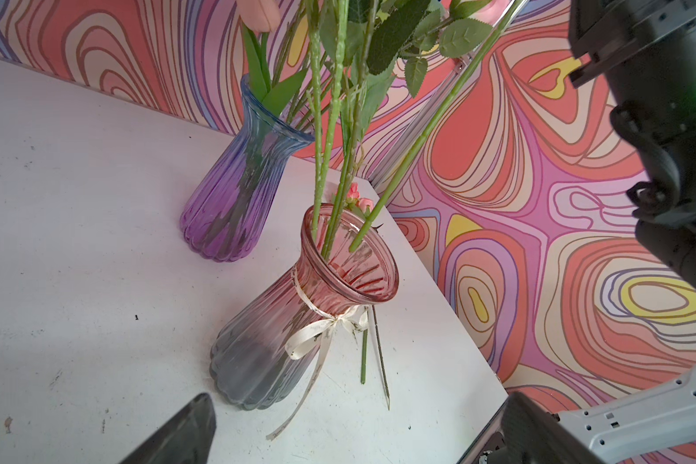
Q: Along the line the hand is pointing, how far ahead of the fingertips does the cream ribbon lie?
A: 127 millimeters.
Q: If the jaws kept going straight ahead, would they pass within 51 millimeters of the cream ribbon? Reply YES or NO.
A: NO.
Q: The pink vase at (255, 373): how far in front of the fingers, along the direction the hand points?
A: 142 millimeters.
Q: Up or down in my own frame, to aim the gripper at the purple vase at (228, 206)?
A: Down.
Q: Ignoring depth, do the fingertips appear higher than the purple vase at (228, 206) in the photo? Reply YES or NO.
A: NO.
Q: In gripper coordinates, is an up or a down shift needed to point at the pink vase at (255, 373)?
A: Down.
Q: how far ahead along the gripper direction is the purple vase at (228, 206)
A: 295 millimeters.
